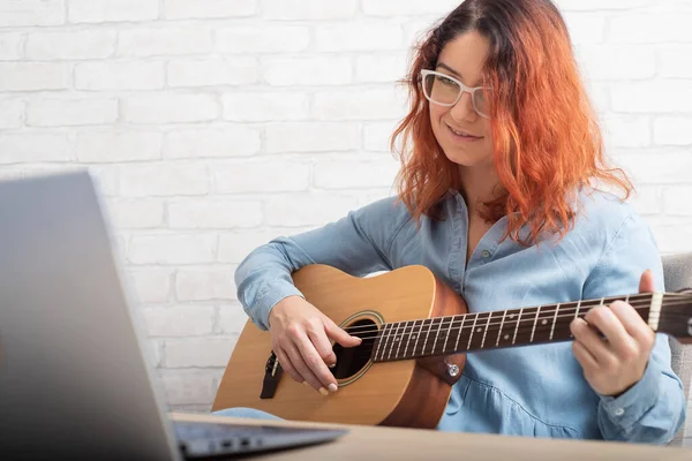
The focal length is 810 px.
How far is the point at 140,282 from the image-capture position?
215cm

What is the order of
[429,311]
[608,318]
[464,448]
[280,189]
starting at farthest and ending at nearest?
[280,189], [429,311], [608,318], [464,448]

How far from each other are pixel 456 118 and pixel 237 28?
92 cm

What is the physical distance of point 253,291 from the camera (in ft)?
5.55

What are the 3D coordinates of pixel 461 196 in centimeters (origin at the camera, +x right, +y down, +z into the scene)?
(23, -7, 159)

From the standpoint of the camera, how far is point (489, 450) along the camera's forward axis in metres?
0.61

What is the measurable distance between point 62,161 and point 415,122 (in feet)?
3.48

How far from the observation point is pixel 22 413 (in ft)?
1.84

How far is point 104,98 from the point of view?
87.1 inches

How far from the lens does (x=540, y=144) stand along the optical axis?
1.43 m

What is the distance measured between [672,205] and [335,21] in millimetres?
967

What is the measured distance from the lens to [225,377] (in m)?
1.71

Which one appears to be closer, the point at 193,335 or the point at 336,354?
the point at 336,354

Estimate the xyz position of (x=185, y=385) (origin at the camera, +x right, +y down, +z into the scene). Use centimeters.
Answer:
(-43, 41, 213)

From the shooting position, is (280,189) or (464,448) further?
(280,189)

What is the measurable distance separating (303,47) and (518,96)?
86cm

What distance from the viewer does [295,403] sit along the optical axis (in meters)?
1.51

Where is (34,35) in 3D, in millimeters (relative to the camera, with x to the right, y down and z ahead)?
(-864, -541, 2230)

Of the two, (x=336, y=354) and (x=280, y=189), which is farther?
(x=280, y=189)

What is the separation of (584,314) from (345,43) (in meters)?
1.22

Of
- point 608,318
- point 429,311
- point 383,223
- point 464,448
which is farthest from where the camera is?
point 383,223

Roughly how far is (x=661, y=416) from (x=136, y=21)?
1.69 m

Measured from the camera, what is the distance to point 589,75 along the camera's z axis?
78.1 inches
